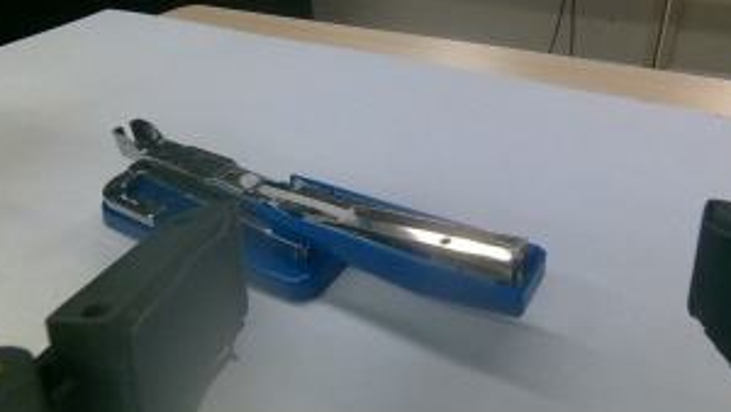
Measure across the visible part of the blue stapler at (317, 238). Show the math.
True span ≈ 4.6 cm
Opposite edges: (299, 298), (333, 186)
Span in the image = √((333 - 299)² + (298 - 186)²) = 117 px
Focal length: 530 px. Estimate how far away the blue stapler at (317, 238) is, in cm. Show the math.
Distance from the camera = focal length · true span / span in the image = 530 · 4.6 / 117 = 20.8 cm
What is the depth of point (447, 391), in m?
0.173
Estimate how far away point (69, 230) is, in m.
0.256
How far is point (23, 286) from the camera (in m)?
0.226
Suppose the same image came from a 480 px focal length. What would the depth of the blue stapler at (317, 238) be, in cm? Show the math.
Distance from the camera = focal length · true span / span in the image = 480 · 4.6 / 117 = 18.9 cm
